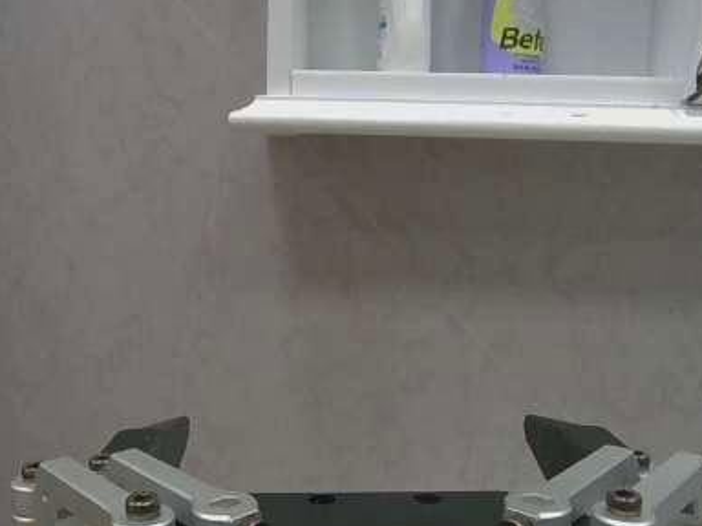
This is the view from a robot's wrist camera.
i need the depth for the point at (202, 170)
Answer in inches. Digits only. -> 23.7
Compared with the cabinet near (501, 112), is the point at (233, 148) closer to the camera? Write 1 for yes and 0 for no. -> 0
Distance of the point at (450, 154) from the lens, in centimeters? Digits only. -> 58.0
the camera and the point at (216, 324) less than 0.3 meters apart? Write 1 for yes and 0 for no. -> 0
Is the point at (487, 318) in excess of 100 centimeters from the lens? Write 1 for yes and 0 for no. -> 0
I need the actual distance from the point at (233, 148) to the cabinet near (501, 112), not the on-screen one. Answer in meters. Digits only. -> 0.236
